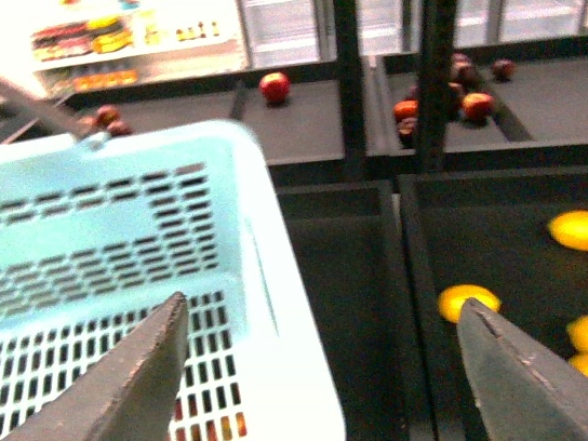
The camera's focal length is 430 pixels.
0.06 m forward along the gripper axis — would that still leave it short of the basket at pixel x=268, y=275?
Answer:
yes
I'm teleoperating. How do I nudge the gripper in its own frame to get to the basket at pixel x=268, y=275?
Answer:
left by 2.1 cm / down by 9.8 cm / forward by 13.8 cm
